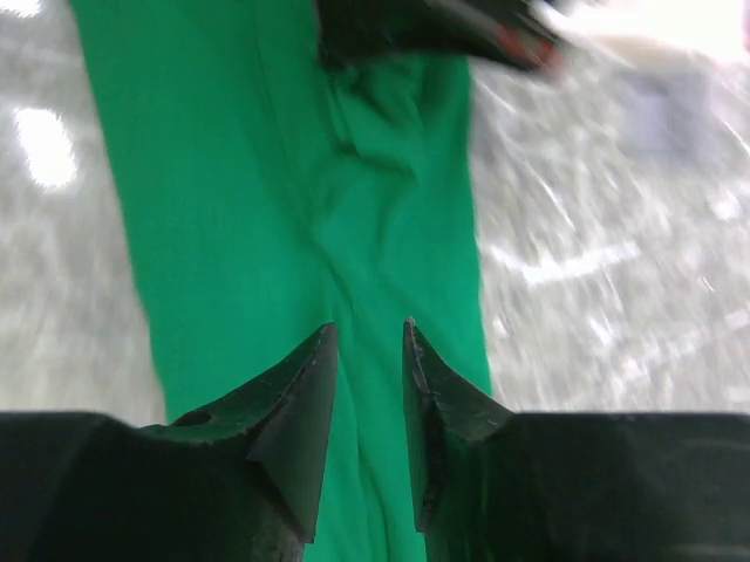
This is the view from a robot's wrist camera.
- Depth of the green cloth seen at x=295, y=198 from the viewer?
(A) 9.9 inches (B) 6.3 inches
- A
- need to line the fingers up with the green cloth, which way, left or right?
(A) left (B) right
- A
